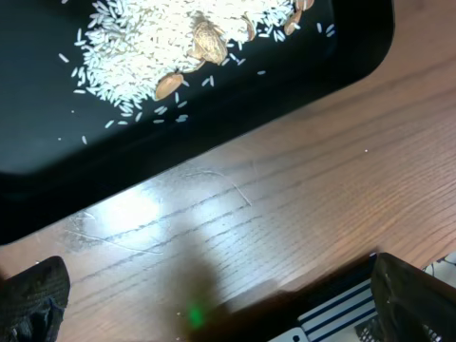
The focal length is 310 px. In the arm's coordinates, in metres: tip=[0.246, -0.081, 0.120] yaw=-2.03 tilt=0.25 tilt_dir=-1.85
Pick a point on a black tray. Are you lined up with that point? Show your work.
Black tray: pixel (4, 179)
Going straight down, the gripper lands at: (175, 170)
Offset right in the picture ≈ -0.106 m
Offset up in the picture ≈ -0.012 m
Picture right, in the arm's axes = (cos(yaw), sin(yaw)) = (cos(-2.03), sin(-2.03)) = (-0.443, -0.896)
Picture up, in the arm's axes = (-sin(yaw), cos(yaw)) = (0.896, -0.443)
Move = offset right × picture right + offset up × picture up = -0.106 × (-0.443, -0.896) + (-0.012) × (0.896, -0.443) = (0.036, 0.100) m
New position = tip + move = (0.246, -0.081) + (0.036, 0.100) = (0.282, 0.019) m
Length of the move = √(0.036² + 0.100²) = 0.106 m
Lined up (within 0.02 m)? 0.106 ≥ 0.02, so no
